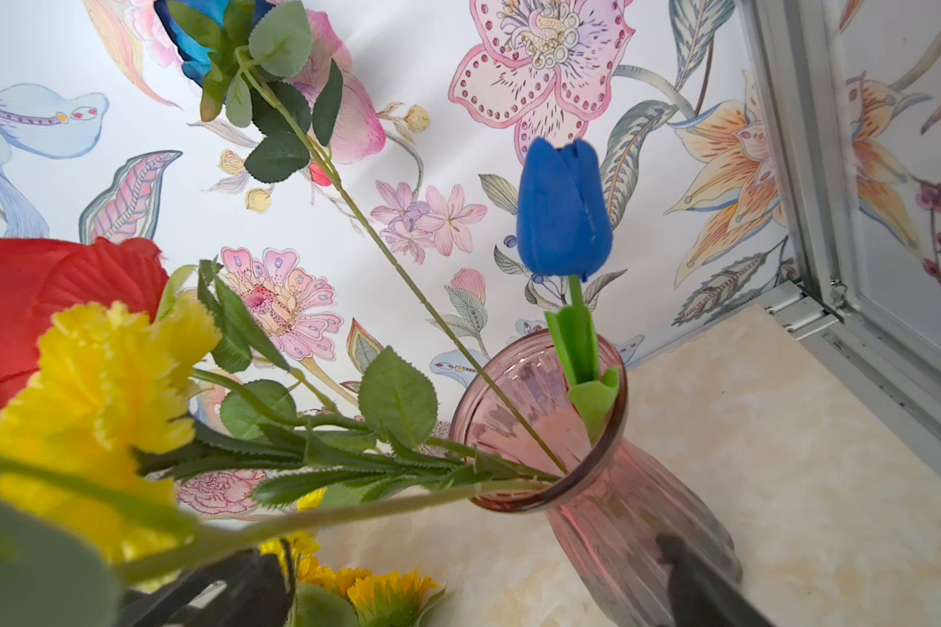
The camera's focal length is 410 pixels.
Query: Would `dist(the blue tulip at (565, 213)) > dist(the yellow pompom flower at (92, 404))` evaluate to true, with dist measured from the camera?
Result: yes
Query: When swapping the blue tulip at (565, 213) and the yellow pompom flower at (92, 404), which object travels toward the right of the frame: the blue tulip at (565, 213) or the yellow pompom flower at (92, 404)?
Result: the yellow pompom flower
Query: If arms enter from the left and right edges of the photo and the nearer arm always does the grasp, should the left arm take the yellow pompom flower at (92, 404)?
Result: yes
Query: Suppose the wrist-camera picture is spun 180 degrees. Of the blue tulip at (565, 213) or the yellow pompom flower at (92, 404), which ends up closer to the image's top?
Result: the yellow pompom flower
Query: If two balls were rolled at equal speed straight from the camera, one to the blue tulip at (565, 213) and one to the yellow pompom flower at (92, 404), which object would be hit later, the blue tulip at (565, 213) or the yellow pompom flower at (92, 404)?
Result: the blue tulip
